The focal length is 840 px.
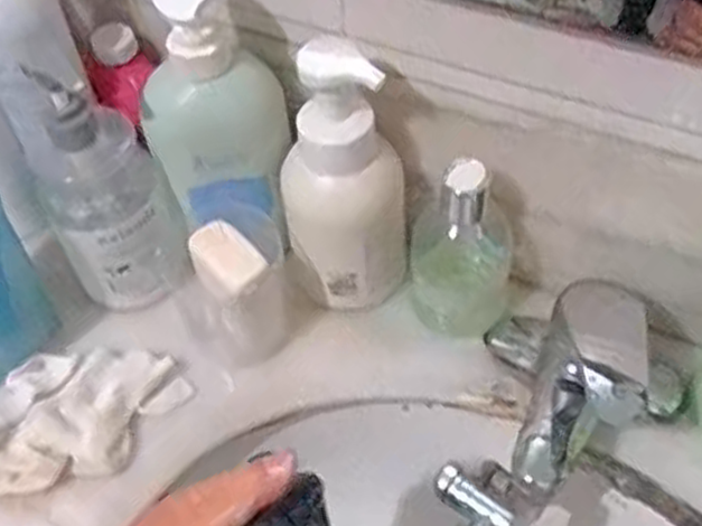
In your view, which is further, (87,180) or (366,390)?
(366,390)

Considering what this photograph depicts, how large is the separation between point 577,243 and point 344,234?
150 millimetres

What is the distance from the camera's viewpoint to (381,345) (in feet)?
1.903

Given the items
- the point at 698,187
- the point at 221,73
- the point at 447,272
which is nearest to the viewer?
the point at 698,187

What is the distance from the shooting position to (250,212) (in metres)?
0.574

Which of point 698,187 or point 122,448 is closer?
point 698,187

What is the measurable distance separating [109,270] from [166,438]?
119 mm

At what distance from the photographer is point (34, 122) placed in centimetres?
51.5

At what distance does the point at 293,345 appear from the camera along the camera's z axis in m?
0.576

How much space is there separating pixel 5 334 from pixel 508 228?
35.2 centimetres

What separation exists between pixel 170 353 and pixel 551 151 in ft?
0.923

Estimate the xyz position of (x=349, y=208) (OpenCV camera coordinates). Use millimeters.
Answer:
(-1, -34, 526)

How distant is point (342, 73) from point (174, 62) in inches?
4.44

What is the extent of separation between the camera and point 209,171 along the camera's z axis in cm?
55.5

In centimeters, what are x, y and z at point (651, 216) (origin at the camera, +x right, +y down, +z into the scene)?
(17.9, -2.8, 50.5)

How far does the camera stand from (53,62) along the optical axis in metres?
0.517

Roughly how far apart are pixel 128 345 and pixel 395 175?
22.1 cm

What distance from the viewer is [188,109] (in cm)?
52.7

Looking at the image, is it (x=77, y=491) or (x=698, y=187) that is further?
(x=77, y=491)

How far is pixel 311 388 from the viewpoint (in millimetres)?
572

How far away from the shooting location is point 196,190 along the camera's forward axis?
0.559m

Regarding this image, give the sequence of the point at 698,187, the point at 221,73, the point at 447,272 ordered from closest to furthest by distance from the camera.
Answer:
the point at 698,187, the point at 221,73, the point at 447,272

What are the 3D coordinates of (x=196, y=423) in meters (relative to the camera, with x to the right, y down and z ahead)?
(-0.102, 0.106, 0.556)
